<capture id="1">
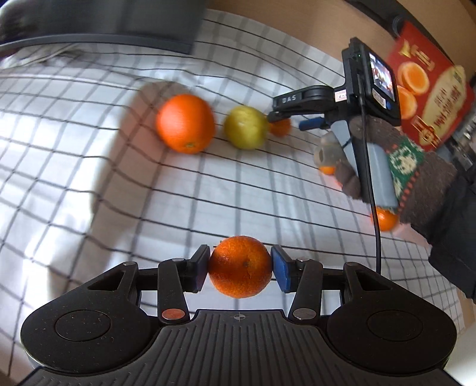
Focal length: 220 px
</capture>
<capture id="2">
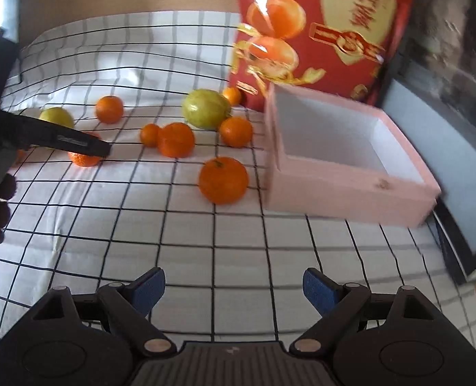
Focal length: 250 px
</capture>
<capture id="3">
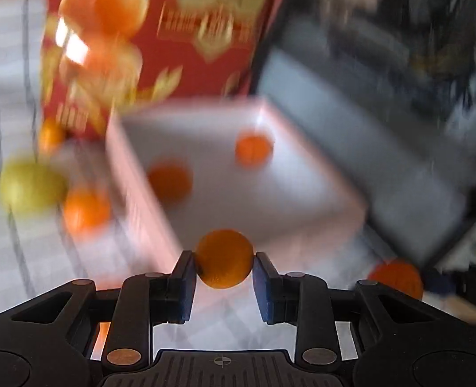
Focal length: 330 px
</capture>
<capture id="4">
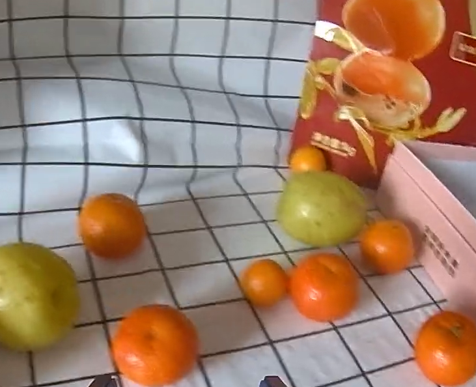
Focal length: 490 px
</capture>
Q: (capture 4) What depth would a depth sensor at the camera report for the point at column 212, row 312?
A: Approximately 11.8 in
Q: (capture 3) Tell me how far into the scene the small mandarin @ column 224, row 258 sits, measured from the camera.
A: Approximately 5.6 in
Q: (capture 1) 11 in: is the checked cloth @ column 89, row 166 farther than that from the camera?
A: No
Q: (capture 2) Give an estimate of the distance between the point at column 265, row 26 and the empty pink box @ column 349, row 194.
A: Approximately 10.9 in
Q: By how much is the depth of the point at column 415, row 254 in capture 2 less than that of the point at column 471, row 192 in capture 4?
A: 8.9 in
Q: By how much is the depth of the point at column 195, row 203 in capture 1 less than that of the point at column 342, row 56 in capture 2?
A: 3.5 in
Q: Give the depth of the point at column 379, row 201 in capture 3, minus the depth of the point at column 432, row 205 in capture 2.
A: 4.1 in
